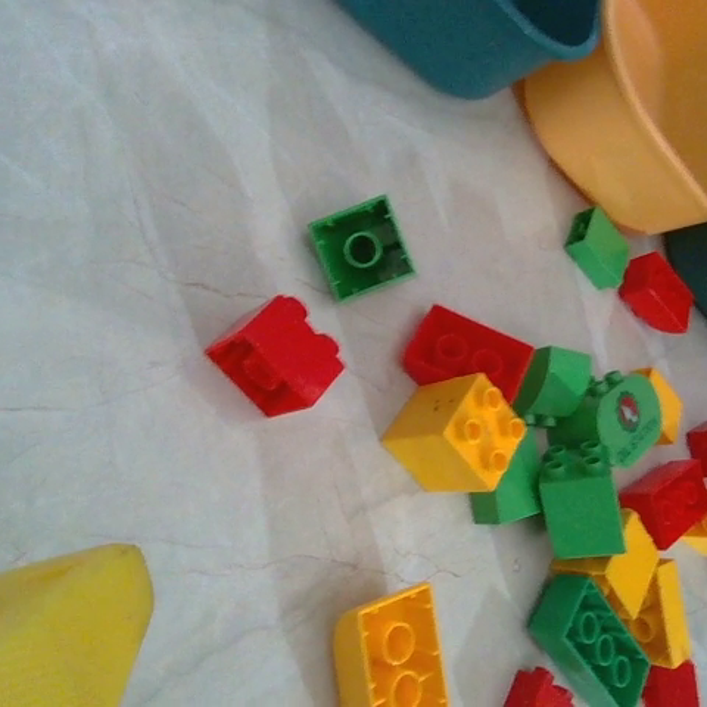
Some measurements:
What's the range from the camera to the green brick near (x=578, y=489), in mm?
247 millimetres
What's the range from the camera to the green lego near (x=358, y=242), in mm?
219 millimetres
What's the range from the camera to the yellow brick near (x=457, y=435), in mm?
204 millimetres
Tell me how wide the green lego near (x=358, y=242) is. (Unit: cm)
3.1 centimetres
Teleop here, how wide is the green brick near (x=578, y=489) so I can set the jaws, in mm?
32 millimetres
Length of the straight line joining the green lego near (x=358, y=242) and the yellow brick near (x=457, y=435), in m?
0.081 metres
